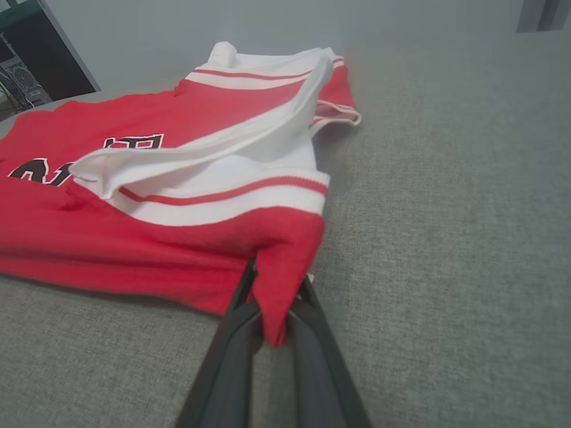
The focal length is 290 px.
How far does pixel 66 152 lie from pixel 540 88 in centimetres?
36.0

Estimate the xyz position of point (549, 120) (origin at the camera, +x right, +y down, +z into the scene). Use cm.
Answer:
(15.0, -5.3, 16.7)

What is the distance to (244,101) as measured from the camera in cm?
22.1

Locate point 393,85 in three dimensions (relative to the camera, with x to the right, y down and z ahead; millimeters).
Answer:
(81, -97, 222)

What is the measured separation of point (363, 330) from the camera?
0.110m

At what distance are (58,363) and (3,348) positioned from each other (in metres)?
0.043

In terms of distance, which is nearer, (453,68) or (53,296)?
(53,296)

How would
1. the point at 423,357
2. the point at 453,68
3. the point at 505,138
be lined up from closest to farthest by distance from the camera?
the point at 423,357
the point at 505,138
the point at 453,68

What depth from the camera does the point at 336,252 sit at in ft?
0.435

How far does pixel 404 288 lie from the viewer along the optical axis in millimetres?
117

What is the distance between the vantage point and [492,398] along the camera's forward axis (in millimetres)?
91

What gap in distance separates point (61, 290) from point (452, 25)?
0.616 m

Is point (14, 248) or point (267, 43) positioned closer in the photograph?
point (14, 248)

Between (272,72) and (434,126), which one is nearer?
(434,126)

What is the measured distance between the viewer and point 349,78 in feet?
0.791

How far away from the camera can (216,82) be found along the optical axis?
253mm

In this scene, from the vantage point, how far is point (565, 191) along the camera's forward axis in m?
0.134

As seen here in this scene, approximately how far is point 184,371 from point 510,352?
0.381 ft

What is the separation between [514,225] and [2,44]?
1354 mm

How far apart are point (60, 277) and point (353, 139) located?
18.3 cm

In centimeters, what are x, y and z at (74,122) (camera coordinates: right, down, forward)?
(-21.7, -9.4, 28.2)

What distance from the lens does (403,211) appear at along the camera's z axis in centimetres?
14.1

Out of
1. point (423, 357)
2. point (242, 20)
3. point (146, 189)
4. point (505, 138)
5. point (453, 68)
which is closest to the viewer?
point (423, 357)
